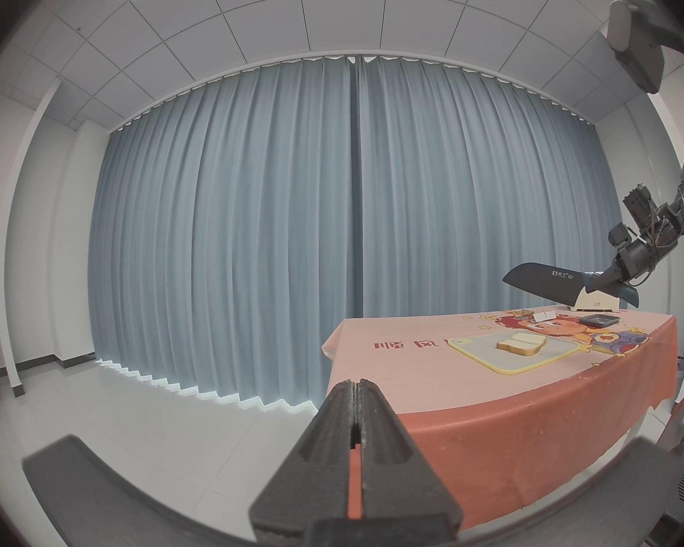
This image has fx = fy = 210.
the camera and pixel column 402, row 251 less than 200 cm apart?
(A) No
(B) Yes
B

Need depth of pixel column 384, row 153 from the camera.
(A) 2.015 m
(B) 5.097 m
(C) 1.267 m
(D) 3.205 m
C

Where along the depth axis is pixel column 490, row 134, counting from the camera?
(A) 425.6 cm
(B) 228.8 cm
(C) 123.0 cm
C

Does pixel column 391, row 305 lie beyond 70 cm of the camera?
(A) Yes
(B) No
A

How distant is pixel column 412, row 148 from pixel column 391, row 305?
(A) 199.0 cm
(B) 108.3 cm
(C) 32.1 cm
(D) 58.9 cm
B

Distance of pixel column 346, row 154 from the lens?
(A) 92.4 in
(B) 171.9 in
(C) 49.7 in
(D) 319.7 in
C

